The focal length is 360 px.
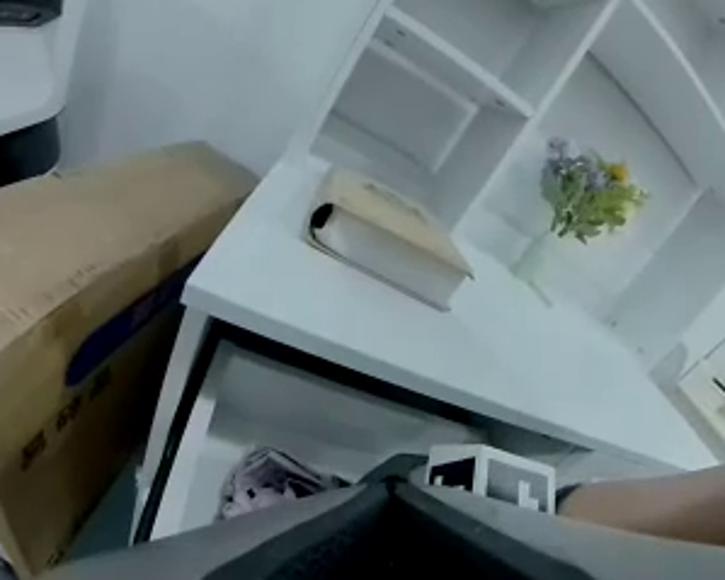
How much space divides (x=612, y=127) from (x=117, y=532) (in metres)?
1.42

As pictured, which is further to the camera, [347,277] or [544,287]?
[544,287]

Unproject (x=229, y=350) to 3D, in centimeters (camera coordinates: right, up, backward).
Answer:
(-13.2, -5.9, -35.0)

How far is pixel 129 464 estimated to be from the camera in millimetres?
686

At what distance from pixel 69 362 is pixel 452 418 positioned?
1.406 feet

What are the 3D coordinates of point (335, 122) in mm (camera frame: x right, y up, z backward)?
(-58, 351, -735)

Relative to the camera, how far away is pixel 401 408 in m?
0.40

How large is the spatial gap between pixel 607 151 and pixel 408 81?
0.53 meters

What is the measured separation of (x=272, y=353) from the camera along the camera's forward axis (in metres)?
0.38

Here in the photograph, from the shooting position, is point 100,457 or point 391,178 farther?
point 391,178

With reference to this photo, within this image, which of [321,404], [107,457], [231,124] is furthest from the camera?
[231,124]

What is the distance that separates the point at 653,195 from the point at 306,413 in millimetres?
1070

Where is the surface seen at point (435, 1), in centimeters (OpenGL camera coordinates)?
(13.4, 57.3, -61.4)

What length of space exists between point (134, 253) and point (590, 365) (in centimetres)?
64.8

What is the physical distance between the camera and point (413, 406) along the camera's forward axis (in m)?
0.42

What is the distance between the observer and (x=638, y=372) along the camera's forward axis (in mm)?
748

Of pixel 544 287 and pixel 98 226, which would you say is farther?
pixel 544 287

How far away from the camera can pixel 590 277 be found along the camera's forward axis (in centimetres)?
95.9

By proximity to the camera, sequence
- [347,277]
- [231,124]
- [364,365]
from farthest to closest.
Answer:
1. [231,124]
2. [347,277]
3. [364,365]

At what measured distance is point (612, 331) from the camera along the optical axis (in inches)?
37.44

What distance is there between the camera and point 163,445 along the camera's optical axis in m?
0.30

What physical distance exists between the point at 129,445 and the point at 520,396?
2.366ft

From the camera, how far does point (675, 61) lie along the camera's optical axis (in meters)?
0.47
